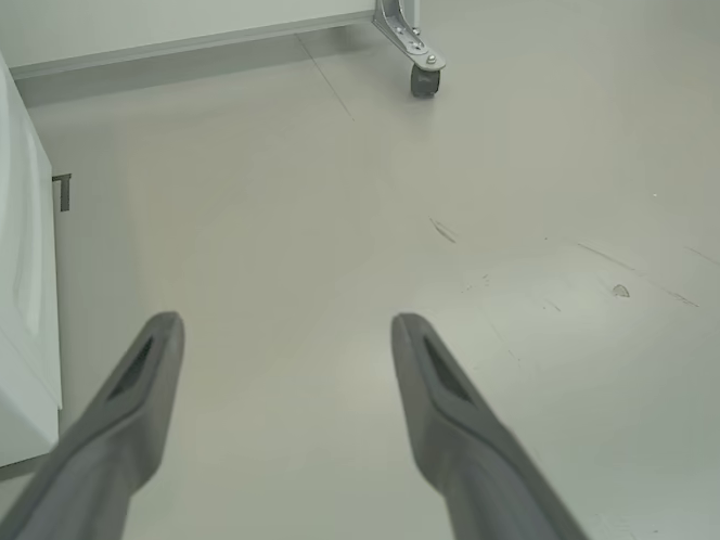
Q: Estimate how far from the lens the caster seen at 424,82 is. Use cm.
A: 86.1cm.
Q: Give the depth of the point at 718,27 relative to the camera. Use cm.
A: 108.1cm.
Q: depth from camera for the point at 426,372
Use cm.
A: 9.4cm.
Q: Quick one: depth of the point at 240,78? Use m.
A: 0.889m.
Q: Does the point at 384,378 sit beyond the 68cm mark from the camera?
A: No.
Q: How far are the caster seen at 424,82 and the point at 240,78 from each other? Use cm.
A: 30.3cm.
